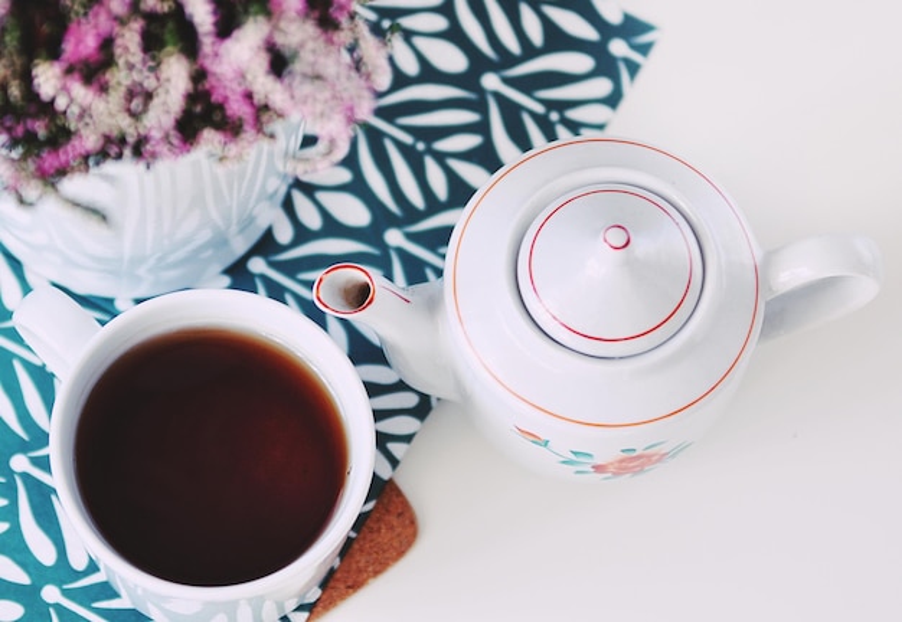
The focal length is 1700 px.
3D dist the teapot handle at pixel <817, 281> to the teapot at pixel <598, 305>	4.7 inches
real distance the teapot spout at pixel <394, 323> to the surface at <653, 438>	4.6 inches
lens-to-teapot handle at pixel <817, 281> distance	28.7 inches
